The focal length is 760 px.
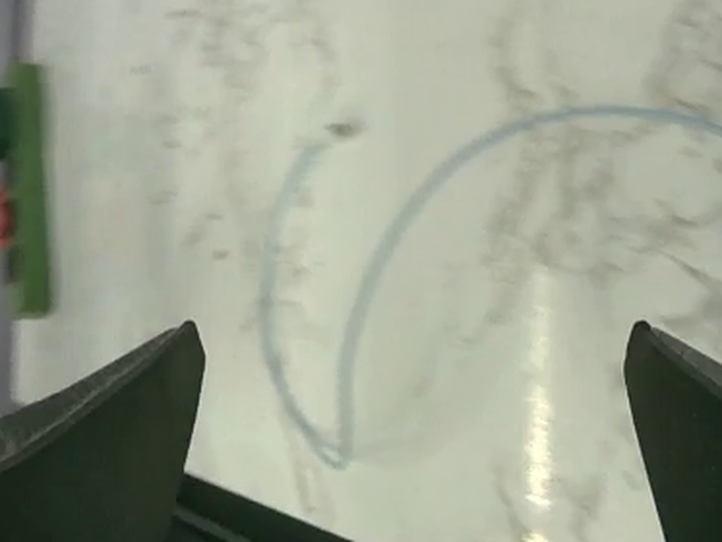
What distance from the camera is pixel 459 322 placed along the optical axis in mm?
314

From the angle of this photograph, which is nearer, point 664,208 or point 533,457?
point 664,208

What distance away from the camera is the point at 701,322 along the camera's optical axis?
9.10 inches

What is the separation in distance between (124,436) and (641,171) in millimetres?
194

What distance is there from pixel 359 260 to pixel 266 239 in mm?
84

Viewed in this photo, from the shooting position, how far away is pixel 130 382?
0.390 feet

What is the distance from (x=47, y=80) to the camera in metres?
0.748

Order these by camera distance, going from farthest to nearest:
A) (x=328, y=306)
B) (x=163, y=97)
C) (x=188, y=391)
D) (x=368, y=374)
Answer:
1. (x=163, y=97)
2. (x=328, y=306)
3. (x=368, y=374)
4. (x=188, y=391)

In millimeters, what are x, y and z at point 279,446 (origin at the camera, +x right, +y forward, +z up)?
(-43, 417, -94)

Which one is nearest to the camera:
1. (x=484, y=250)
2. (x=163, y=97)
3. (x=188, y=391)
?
(x=188, y=391)

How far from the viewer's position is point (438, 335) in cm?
32.4

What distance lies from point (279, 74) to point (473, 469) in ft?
0.792

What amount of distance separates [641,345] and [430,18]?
23.2cm

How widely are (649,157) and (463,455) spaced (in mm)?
142

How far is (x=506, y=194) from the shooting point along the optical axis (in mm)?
294

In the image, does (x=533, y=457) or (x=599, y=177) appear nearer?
(x=599, y=177)

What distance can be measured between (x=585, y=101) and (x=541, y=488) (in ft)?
0.471

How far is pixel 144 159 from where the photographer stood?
565 millimetres

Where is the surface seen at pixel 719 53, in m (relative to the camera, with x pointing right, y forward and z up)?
(0.113, 0.227, 0.068)

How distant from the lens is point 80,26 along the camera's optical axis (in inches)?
26.78

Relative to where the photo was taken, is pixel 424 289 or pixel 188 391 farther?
pixel 424 289

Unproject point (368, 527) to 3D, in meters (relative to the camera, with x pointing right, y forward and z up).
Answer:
(0.004, 0.358, -0.119)

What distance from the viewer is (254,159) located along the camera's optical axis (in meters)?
0.443
